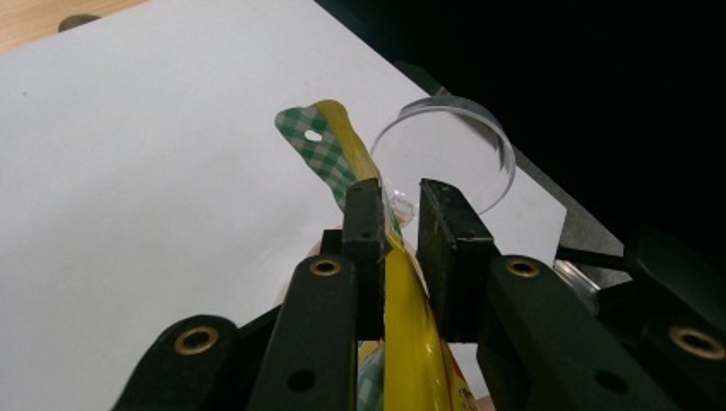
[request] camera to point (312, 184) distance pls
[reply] 34.3 cm.
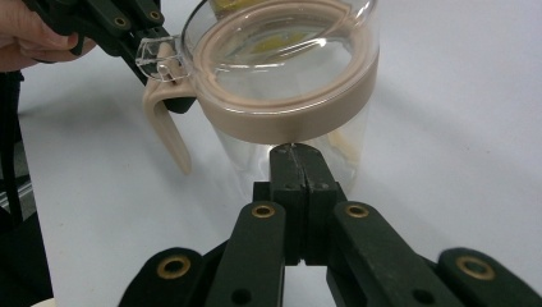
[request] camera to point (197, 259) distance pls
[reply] 5.6 cm.
